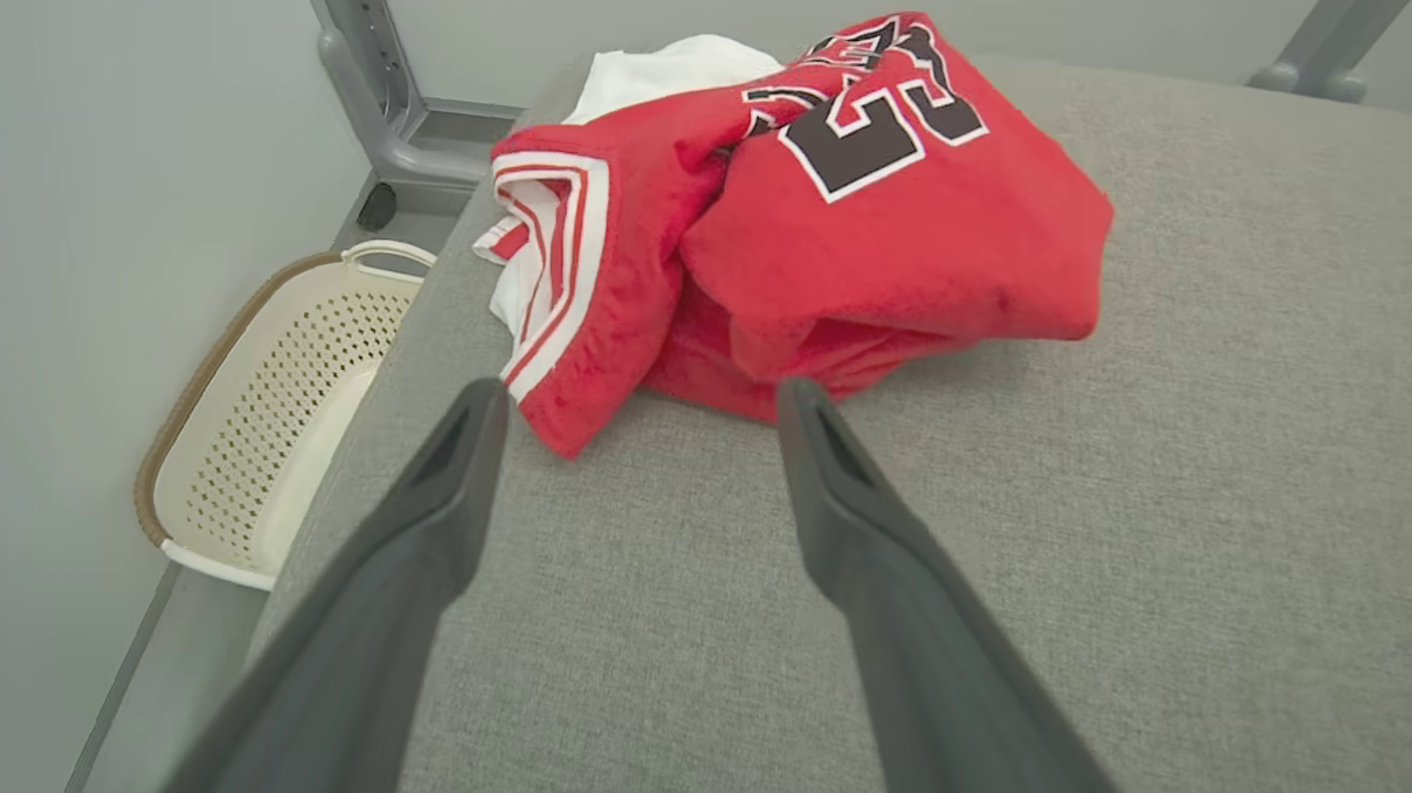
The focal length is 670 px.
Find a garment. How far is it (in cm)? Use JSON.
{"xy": [819, 221], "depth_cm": 22.2}
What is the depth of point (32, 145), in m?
0.422
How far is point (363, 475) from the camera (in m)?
0.300
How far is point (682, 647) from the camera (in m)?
0.237
